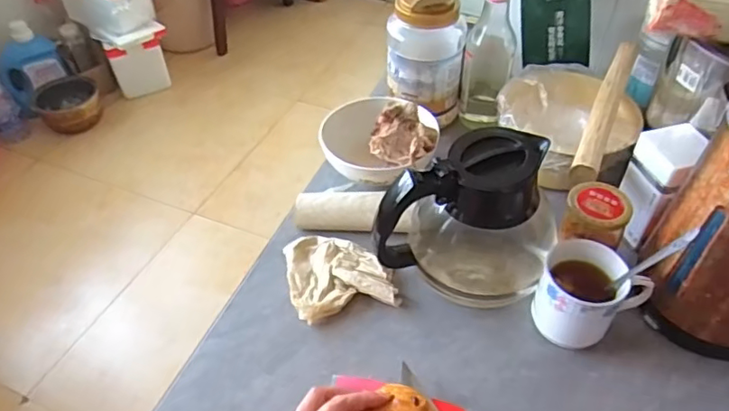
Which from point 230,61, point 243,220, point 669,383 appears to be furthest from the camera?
point 230,61

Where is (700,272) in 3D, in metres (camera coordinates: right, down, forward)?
(0.312, 0.062, 0.511)

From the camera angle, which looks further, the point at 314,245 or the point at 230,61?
the point at 230,61

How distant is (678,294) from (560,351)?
0.13m

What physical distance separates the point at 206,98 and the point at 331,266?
1446mm

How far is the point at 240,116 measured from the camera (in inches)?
73.06

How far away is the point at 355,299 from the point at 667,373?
1.079 ft

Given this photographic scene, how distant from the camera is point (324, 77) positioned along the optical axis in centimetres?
194.8

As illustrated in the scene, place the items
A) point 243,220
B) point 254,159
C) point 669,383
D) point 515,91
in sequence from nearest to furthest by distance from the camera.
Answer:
point 669,383 → point 515,91 → point 243,220 → point 254,159

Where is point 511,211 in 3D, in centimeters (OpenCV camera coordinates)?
(14.3, 0.6, 54.1)

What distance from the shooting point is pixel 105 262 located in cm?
146.9

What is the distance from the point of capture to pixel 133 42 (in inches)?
69.89

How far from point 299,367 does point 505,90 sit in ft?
1.42

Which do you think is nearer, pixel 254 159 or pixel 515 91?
pixel 515 91

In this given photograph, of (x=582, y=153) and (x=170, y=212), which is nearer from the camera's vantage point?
(x=582, y=153)

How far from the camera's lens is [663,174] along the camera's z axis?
1.885ft

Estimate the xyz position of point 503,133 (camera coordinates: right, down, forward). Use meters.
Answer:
(0.138, -0.071, 0.551)

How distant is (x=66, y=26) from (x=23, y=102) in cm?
27.7

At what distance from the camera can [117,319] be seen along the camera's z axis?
4.389 ft

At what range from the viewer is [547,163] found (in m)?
0.67

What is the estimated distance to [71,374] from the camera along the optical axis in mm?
1229

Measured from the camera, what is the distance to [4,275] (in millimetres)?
1447

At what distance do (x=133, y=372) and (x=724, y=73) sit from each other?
1230 millimetres
